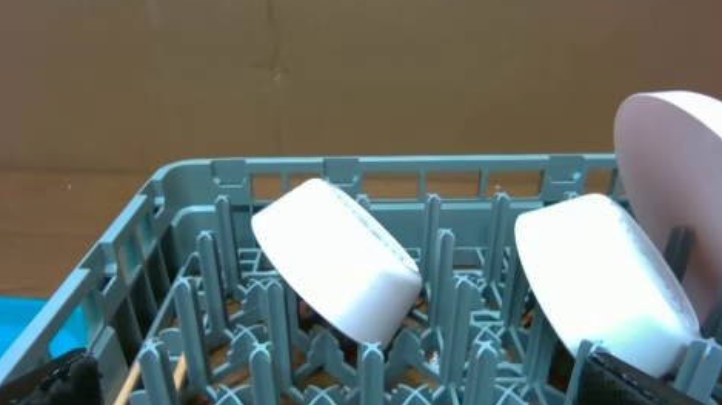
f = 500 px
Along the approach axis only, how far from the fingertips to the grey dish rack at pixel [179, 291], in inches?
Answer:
6.2 inches
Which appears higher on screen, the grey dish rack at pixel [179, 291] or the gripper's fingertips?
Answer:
The grey dish rack at pixel [179, 291]
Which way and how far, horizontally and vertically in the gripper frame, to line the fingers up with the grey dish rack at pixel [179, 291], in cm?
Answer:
Left: 8.9 centimeters; down: 9.3 centimeters
